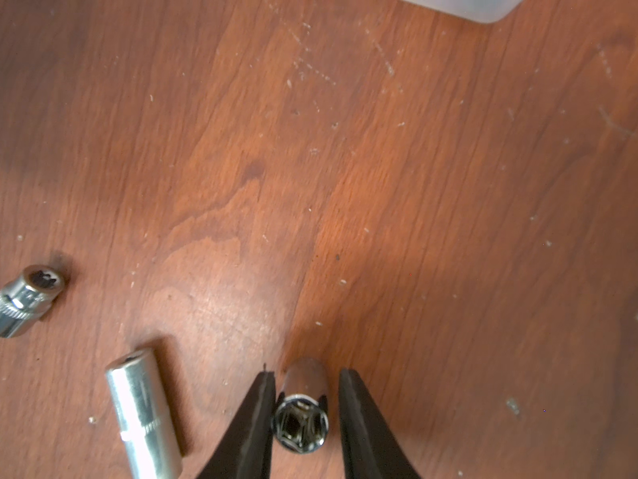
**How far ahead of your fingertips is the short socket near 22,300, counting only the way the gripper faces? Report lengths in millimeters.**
21 millimeters more.

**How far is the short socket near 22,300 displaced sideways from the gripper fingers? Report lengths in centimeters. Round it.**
12 centimeters to the left, approximately.

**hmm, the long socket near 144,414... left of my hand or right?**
Left, no doubt.

